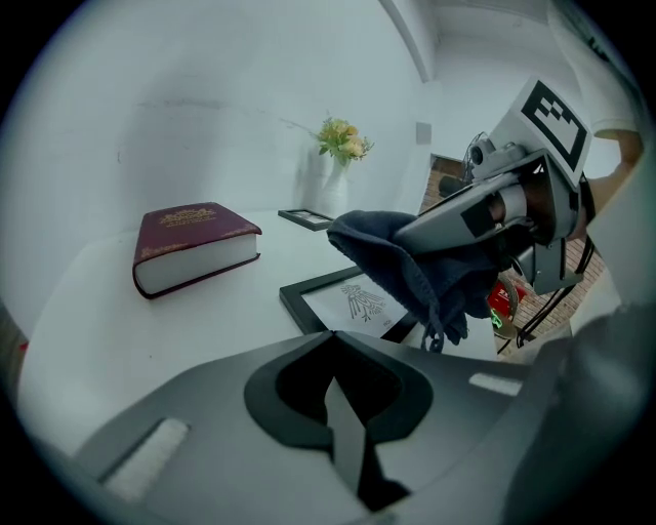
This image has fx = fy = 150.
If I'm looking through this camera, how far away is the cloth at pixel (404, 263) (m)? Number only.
0.101
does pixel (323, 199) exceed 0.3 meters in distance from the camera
Yes.
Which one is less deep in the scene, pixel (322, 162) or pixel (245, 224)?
pixel (245, 224)
